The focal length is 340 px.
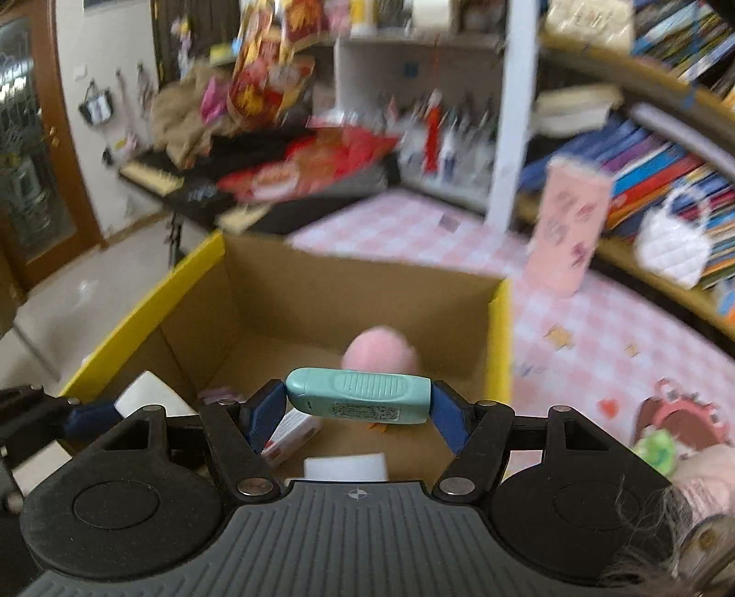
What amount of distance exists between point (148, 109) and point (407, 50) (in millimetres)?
1976

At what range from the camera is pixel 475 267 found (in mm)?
436

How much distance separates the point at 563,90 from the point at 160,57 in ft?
7.890

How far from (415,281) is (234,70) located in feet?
2.491

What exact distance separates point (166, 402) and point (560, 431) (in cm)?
17.1

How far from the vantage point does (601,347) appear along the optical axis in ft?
1.056

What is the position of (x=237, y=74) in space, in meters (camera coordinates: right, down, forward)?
(-0.279, -0.547, 0.641)

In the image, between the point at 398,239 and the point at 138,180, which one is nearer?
the point at 398,239

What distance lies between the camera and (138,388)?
0.155 m

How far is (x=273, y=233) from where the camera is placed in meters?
0.488

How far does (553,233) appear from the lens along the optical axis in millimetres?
355

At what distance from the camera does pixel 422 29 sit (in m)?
0.364

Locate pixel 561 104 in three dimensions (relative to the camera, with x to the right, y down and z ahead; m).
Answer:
(0.306, -0.299, 0.378)

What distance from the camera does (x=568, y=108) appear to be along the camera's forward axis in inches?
14.63

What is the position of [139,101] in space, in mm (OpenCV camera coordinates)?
(-1456, -1377, 1659)

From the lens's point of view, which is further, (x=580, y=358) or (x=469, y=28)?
(x=469, y=28)

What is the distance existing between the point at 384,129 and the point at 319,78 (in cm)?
22.6

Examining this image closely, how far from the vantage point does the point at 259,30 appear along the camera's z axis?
55.2cm

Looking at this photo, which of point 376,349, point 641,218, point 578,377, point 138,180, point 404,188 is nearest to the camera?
point 376,349

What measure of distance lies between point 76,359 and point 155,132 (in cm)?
116.3

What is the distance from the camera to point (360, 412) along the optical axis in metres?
0.134

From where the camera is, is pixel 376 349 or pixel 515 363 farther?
pixel 515 363

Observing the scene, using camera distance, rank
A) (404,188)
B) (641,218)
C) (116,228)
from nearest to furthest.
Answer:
(641,218)
(404,188)
(116,228)
